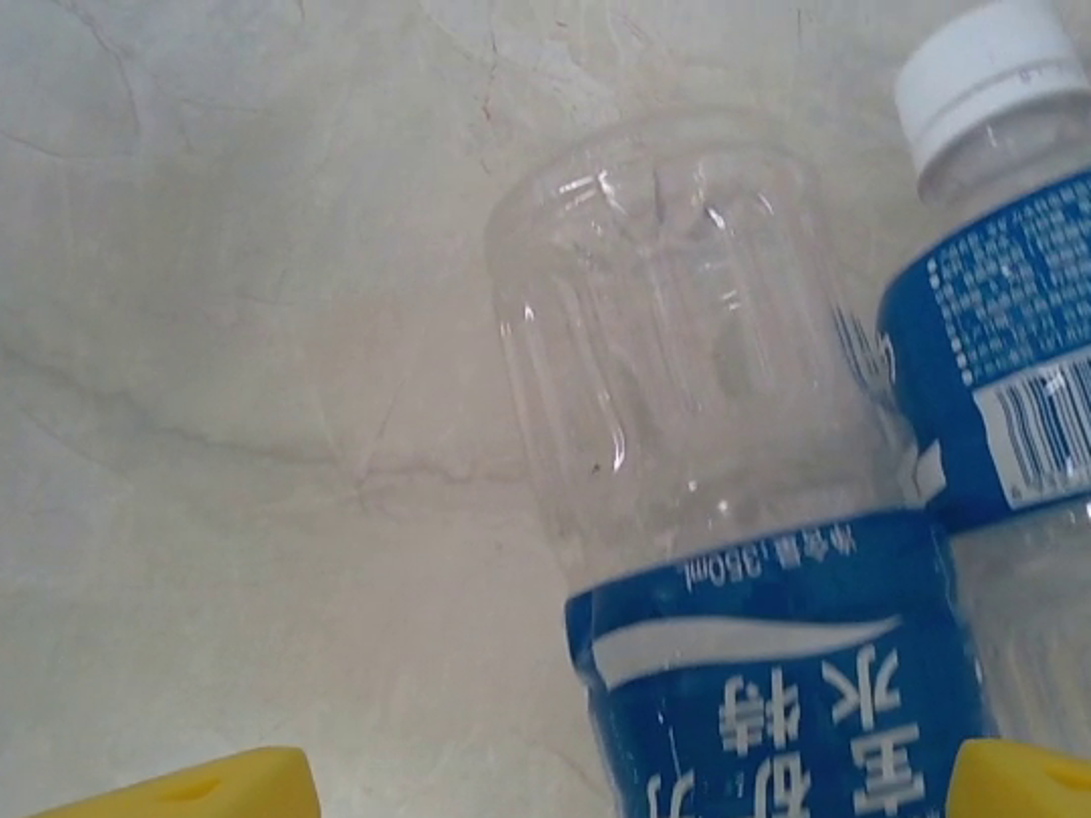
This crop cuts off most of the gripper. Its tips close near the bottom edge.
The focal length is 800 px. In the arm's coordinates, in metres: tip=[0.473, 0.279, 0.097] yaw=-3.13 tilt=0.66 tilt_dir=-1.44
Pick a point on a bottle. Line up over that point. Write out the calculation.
Bottle: at (772, 651)
Where the gripper would land: (644, 758)
Error right in the picture: about 0.019 m
Error up in the picture: about 0.016 m
Picture right, in the arm's axes = (cos(yaw), sin(yaw)) = (cos(-3.13), sin(-3.13)) = (-1.000, -0.012)
Picture up, in the arm's axes = (-sin(yaw), cos(yaw)) = (0.012, -1.000)
Move = error right * picture right + error up * picture up = 0.019 * (-1.000, -0.012) + 0.016 * (0.012, -1.000) = (-0.019, -0.016) m
Target = tip + move = (0.473, 0.279) + (-0.019, -0.016) = (0.454, 0.263) m
Length of the move = sqrt((-0.019)^2 + (-0.016)^2) = 0.025 m
Already lined up (within 0.02 m)? 0.025 >= 0.02, so no
